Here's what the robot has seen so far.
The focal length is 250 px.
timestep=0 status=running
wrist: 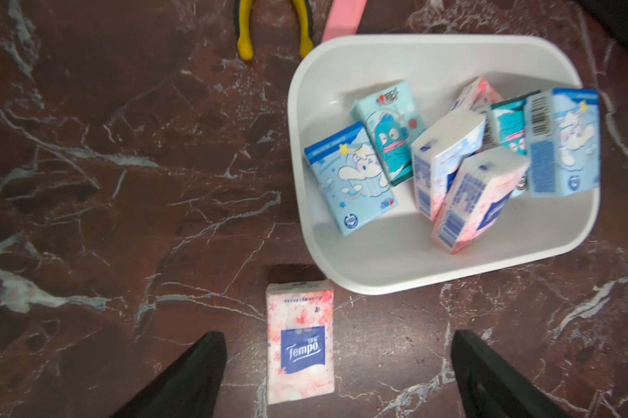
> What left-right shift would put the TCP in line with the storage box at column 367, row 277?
20 millimetres right
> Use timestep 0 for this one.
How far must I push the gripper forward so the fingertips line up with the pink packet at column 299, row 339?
approximately 58 millimetres
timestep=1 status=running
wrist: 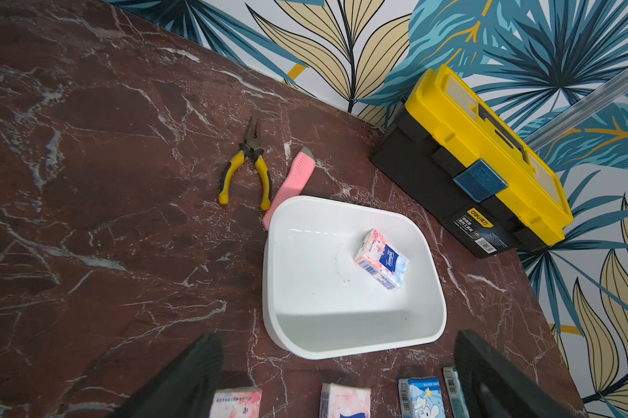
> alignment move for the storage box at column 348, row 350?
10 millimetres right, 142 millimetres down
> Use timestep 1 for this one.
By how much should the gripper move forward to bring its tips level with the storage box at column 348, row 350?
approximately 91 millimetres
